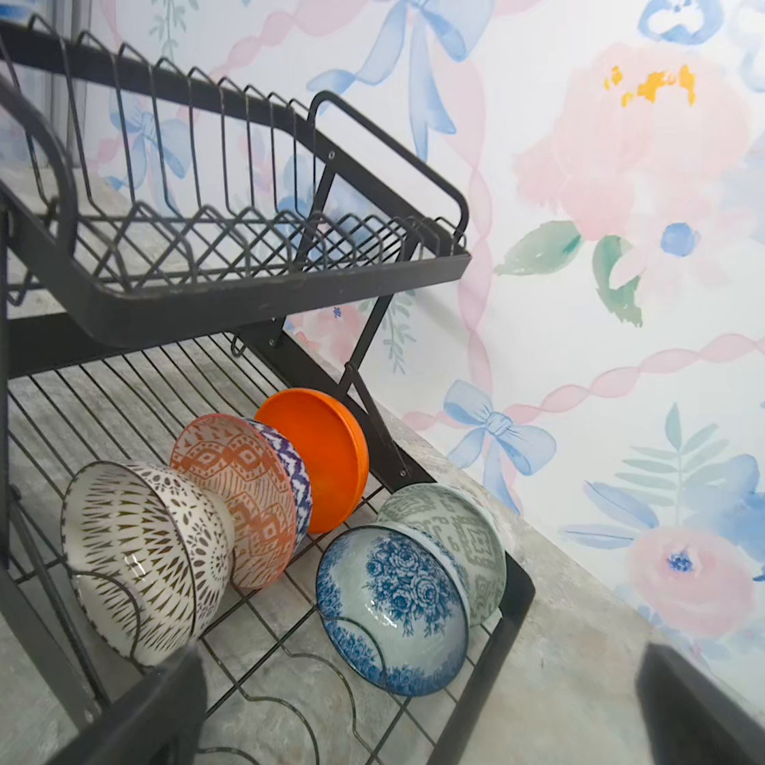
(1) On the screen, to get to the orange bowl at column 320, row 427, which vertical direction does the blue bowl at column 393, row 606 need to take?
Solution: up
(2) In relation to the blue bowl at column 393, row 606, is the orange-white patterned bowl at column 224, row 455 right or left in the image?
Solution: left
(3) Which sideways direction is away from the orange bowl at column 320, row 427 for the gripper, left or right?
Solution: right
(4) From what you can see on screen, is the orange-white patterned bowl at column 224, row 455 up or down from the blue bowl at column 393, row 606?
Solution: up
